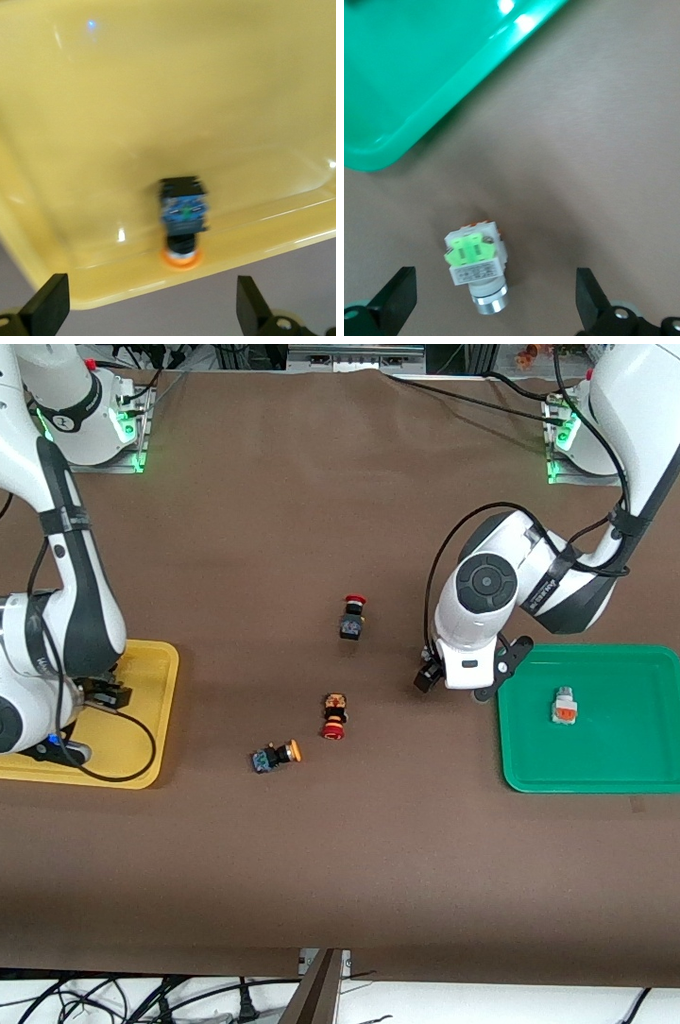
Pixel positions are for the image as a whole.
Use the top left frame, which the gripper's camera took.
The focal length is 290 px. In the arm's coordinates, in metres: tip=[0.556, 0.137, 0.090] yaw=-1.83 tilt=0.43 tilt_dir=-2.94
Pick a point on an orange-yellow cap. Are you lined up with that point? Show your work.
Orange-yellow cap: pixel (173, 263)
Going straight down, the gripper lands at: (138, 195)
Error right in the image ≈ 0.025 m
Error up in the image ≈ -0.064 m
Image right, in the arm's axes = (cos(yaw), sin(yaw)) = (cos(-1.83), sin(-1.83)) = (-0.256, -0.967)
Image up, in the arm's axes = (-sin(yaw), cos(yaw)) = (0.967, -0.256)
Move = error right · image right + error up · image up = 0.025 · (-0.256, -0.967) + (-0.064) · (0.967, -0.256) = (-0.068, -0.008) m
New position = tip + move = (0.556, 0.137) + (-0.068, -0.008) = (0.488, 0.129) m
Distance to move = √((-0.068)² + (-0.008)²) = 0.068 m
Lined up (within 0.02 m)? 0.068 ≥ 0.02, so no
